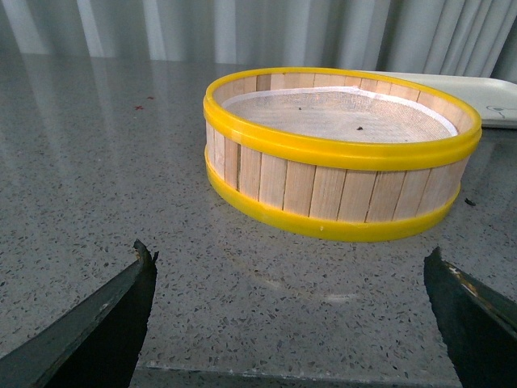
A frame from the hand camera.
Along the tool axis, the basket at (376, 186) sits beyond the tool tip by 0.090 m.
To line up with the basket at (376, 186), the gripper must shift right.
